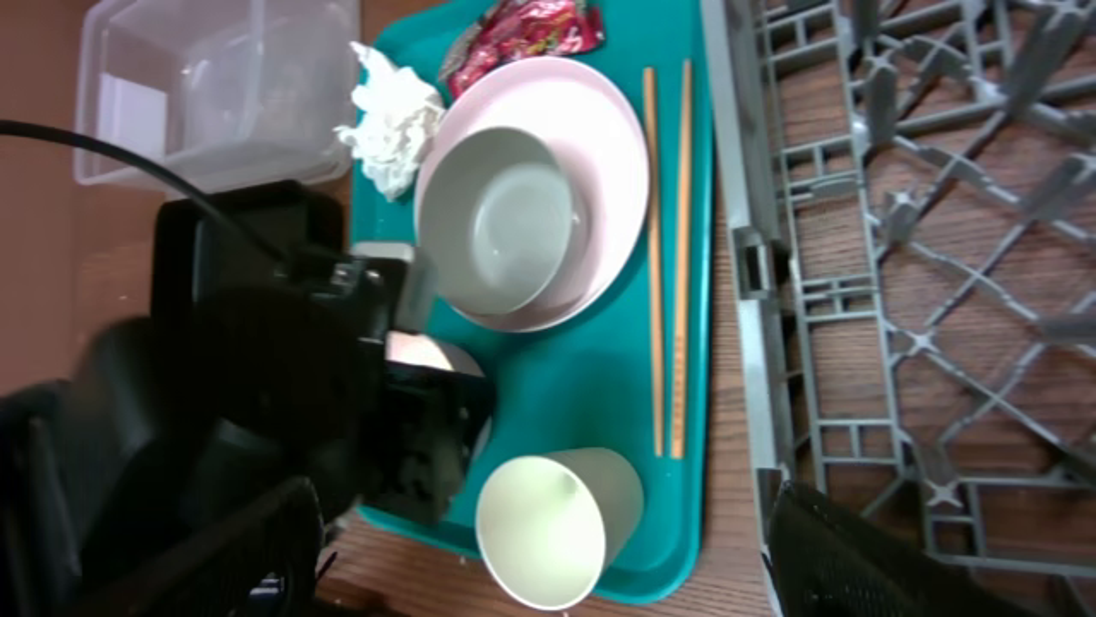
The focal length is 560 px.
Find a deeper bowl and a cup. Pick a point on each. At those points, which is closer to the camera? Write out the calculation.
Deeper bowl: at (500, 220), depth ≈ 39.7 cm
Cup: at (560, 497), depth ≈ 30.0 cm
Comparison: 30.0 < 39.7
Answer: cup
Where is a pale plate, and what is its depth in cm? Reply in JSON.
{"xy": [550, 96], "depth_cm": 37.5}
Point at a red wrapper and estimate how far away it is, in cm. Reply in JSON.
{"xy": [526, 28], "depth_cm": 37.0}
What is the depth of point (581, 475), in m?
0.279
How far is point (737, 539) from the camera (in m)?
0.313
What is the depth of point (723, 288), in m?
0.324
